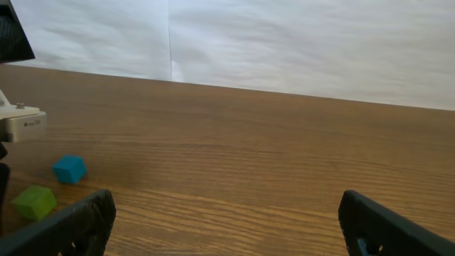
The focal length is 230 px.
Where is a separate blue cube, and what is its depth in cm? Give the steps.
Location: (68, 168)
Opposite edges: (61, 158), (78, 179)
Apparent size = sqrt((78 - 61)^2 + (179 - 158)^2) = 27 px
Physical size ≈ 3.8 cm
Distance = focal length * physical size / apparent size = 230 * 3.8 / 27 = 32.4 cm
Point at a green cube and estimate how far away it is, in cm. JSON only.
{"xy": [35, 202], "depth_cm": 25.9}
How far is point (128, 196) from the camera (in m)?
0.309
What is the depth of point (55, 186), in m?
0.315
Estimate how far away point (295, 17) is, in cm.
52.2
